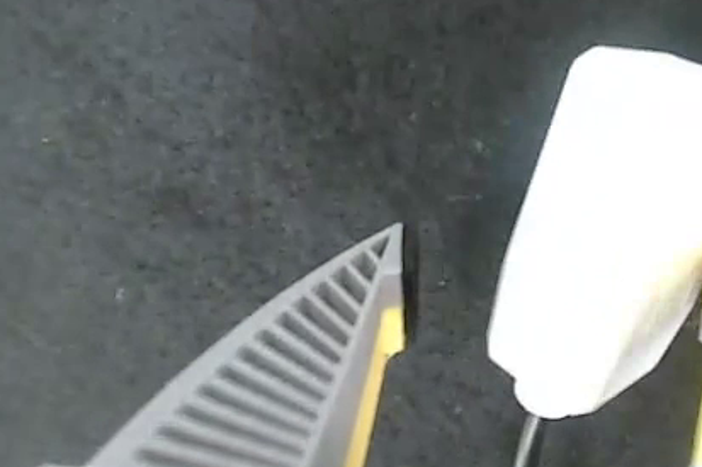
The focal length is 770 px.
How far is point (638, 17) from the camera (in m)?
0.118
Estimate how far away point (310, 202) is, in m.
0.130
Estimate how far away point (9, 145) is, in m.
0.132
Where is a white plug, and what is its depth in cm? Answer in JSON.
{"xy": [631, 225], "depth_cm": 11.1}
